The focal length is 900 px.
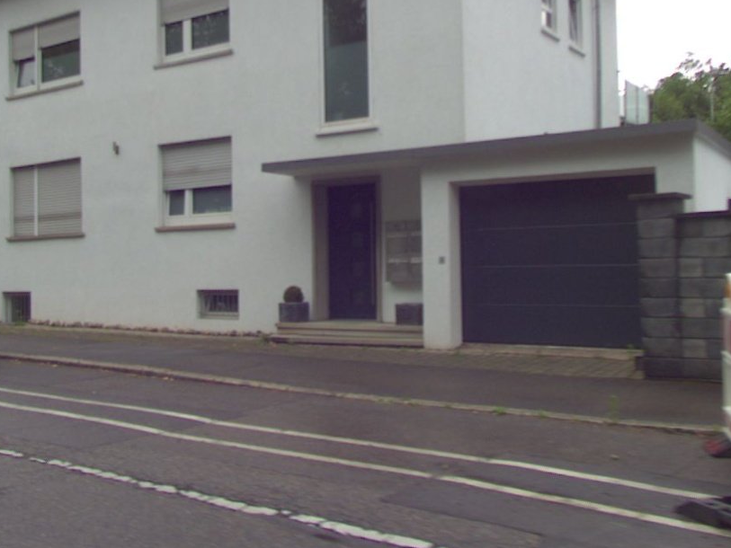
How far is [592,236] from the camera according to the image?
11725mm

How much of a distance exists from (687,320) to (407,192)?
17.0 ft

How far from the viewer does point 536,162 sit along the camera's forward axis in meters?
11.7

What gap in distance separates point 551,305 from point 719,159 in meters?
2.73

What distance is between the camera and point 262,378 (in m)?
10.6

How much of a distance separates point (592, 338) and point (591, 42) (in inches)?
342

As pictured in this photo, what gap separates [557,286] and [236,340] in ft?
17.7

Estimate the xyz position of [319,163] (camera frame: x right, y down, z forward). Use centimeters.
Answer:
(-70, -159, 1324)

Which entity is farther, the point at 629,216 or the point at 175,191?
the point at 175,191

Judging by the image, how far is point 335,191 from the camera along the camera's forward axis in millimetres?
14612

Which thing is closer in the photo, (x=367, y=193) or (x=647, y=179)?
(x=647, y=179)

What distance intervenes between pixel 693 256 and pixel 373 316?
5.83m

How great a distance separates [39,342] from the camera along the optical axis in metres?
14.4

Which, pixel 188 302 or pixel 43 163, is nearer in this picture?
pixel 188 302

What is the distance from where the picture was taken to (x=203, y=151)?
15.9 m

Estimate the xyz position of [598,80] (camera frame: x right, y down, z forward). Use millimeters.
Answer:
(4628, -3784, 18356)

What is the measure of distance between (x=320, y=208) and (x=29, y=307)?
7.87m

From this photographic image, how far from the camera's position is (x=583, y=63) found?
17888 mm

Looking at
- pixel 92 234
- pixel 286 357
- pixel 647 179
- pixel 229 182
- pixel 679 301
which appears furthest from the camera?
pixel 92 234

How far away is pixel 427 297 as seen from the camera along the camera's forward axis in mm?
12570

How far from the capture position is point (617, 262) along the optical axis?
11.6 metres

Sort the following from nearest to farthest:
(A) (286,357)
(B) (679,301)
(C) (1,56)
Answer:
(B) (679,301) → (A) (286,357) → (C) (1,56)

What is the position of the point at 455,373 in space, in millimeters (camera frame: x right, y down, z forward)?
(1004, 1104, 10445)
